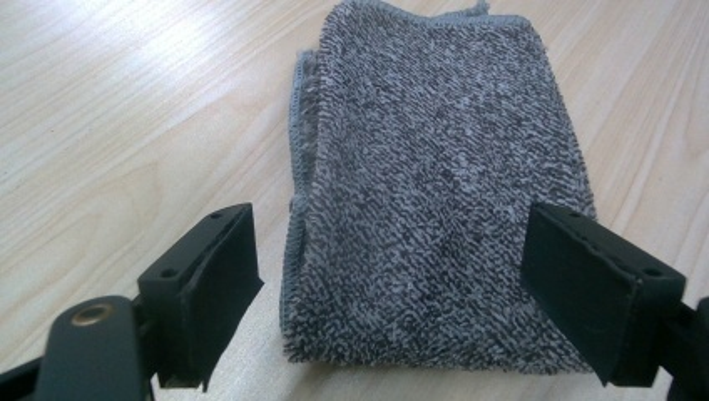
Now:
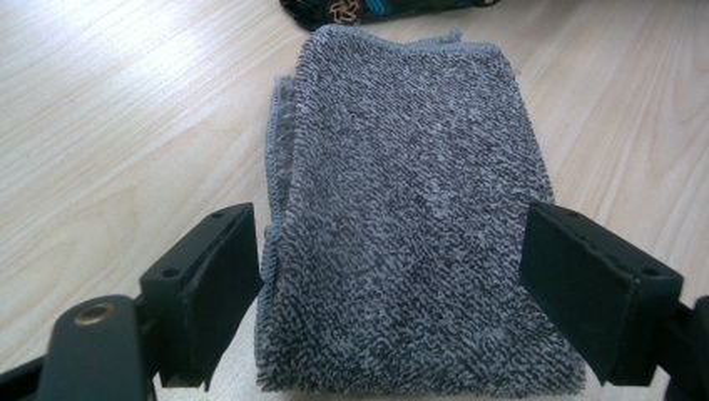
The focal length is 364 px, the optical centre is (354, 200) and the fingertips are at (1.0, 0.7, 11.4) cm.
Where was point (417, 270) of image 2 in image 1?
[445, 244]
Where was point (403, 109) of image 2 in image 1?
[429, 83]
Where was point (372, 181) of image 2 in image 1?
[398, 154]
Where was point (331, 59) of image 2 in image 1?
[356, 32]
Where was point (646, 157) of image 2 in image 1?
[681, 135]
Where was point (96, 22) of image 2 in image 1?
out of view
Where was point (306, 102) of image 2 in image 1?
[331, 75]
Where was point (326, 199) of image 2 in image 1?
[353, 171]
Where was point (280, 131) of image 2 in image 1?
[303, 104]
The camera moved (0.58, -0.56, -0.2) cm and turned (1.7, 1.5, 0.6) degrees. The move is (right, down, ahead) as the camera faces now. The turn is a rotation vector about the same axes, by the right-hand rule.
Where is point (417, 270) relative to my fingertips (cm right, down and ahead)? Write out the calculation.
Match in image 1: (445, 244)
Lens distortion: small
Without the rotation = (445, 244) rotated by (-1.7, -1.5, -0.6) degrees = (436, 254)
Parallax in x = 436 - 417 = 19 px
Pixels from centre = 436 - 354 = 82 px
Depth = (focal length * move right - pixels from centre * move ahead) / parallax = (364 * 0.58 - 82 * (-0.2)) / 19 = (211.12 - (-16.4)) / 19 = 227.52 / 19 = 12.0 cm
Right of the camera = (x - centre x) * depth / focal length = (417 - 354) * 12.0 / 364 = 2.1 cm
Down from the camera = (y - centre y) * depth / focal length = (270 - 200) * 12.0 / 364 = 2.3 cm
Offset = (right, down, depth) - fingertips = (2.1, 2.3, 12.0) - (1.0, 0.7, 11.4) = (1.1, 1.6, 0.6) cm
Between the fingers? maybe
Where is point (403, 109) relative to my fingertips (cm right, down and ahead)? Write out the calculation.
Match in image 1: (429, 83)
Lens distortion: small
Without the rotation = (429, 83) rotated by (-1.7, -1.5, -0.6) degrees = (417, 95)
Parallax in x = 417 - 403 = 14 px
Pixels from centre = 417 - 354 = 63 px
Depth = (focal length * move right - pixels from centre * move ahead) / parallax = (364 * 0.58 - 63 * (-0.2)) / 14 = (211.12 - (-12.6)) / 14 = 223.72 / 14 = 16.0 cm
Right of the camera = (x - centre x) * depth / focal length = (403 - 354) * 16.0 / 364 = 2.2 cm
Down from the camera = (y - centre y) * depth / focal length = (109 - 200) * 16.0 / 364 = -4.0 cm
Offset = (right, down, depth) - fingertips = (2.2, -4.0, 16.0) - (1.0, 0.7, 11.4) = (1.2, -4.7, 4.6) cm
Between the fingers? no
